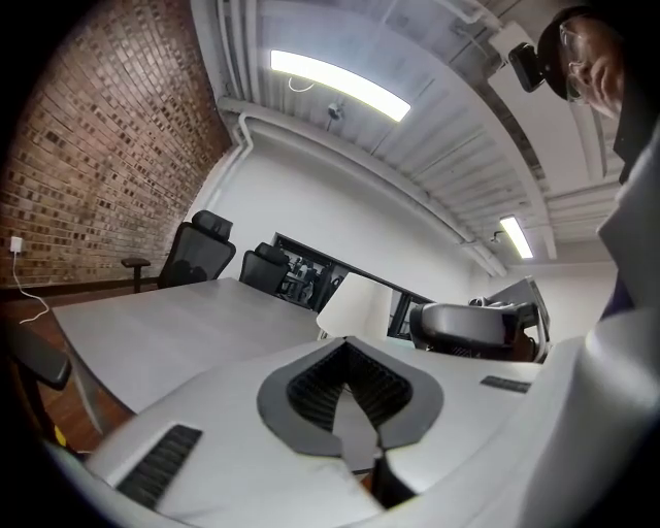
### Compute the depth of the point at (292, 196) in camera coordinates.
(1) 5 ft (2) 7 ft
2

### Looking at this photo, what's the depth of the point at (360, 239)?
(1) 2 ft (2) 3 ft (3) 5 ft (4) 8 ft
4

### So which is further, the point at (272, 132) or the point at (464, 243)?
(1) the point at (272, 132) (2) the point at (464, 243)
2

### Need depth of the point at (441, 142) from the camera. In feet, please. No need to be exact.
5 ft

